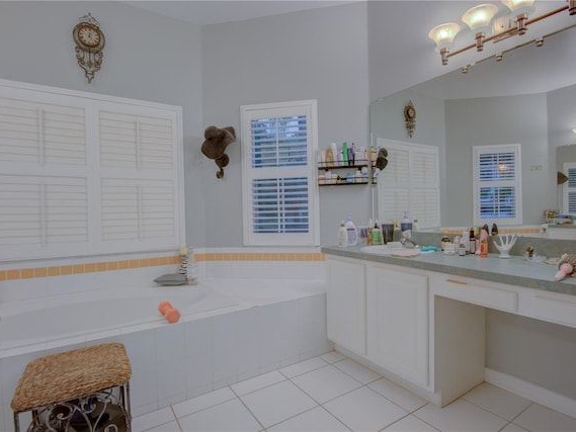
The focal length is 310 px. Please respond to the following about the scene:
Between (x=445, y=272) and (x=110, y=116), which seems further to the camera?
(x=110, y=116)

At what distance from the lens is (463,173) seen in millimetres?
2081

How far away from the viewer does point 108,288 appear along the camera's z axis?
2.74 metres

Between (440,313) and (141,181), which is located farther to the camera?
(141,181)

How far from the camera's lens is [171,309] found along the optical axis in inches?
81.9

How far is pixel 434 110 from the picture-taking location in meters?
2.21

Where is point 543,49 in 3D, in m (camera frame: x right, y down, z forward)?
(1.44, -0.94, 1.69)

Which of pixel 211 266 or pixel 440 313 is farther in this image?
pixel 211 266

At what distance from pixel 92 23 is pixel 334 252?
2834 millimetres

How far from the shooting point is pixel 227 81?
313cm

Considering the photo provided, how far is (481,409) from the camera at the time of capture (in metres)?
1.78

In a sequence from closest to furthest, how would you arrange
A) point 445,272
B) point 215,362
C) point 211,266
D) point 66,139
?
point 445,272
point 215,362
point 66,139
point 211,266

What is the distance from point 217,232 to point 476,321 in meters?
2.36

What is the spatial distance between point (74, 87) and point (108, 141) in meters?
0.48

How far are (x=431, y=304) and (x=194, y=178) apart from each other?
2432 millimetres

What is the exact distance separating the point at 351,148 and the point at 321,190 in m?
0.48

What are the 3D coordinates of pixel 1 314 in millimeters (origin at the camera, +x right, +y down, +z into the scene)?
(-1972, 677, 2175)

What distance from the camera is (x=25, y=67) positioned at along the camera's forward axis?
247 centimetres

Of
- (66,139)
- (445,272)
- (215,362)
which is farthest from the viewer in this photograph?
(66,139)

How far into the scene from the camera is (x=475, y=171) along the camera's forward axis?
202cm

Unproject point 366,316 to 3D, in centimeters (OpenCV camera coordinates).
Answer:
(55, 70, 213)

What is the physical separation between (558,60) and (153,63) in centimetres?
311

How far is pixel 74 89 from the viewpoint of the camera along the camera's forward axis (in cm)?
263
